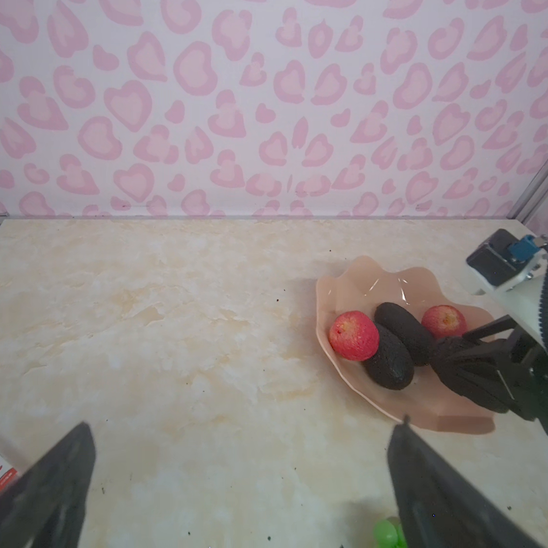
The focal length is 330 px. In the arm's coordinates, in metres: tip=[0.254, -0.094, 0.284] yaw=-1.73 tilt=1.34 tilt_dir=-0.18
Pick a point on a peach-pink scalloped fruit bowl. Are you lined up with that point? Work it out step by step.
Peach-pink scalloped fruit bowl: at (436, 409)
Spot straight below the gripper: below the picture
Offset right in the picture ≈ 0.269 m
Offset up in the picture ≈ 0.149 m
Picture right, in the arm's axes = (cos(yaw), sin(yaw)) = (cos(-1.73), sin(-1.73)) = (-0.159, -0.987)
Picture up, in the arm's axes = (-sin(yaw), cos(yaw)) = (0.987, -0.159)
Move = offset right × picture right + offset up × picture up = 0.269 × (-0.159, -0.987) + 0.149 × (0.987, -0.159) = (0.104, -0.289) m
Goal = tip + move = (0.254, -0.094) + (0.104, -0.289) = (0.358, -0.383) m
Length of the move = √(0.104² + (-0.289)²) = 0.307 m
Lined up (within 0.02 m)? 0.307 ≥ 0.02, so no
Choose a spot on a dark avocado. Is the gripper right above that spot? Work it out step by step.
Dark avocado: at (388, 367)
Spot straight below the gripper: below the picture
Offset right in the picture ≈ 0.207 m
Offset up in the picture ≈ 0.179 m
Picture right, in the arm's axes = (cos(yaw), sin(yaw)) = (cos(-1.73), sin(-1.73)) = (-0.159, -0.987)
Picture up, in the arm's axes = (-sin(yaw), cos(yaw)) = (0.987, -0.159)
Move = offset right × picture right + offset up × picture up = 0.207 × (-0.159, -0.987) + 0.179 × (0.987, -0.159) = (0.144, -0.233) m
Goal = tip + move = (0.254, -0.094) + (0.144, -0.233) = (0.398, -0.327) m
Length of the move = √(0.144² + (-0.233)²) = 0.274 m
Lined up (within 0.02 m)? 0.274 ≥ 0.02, so no
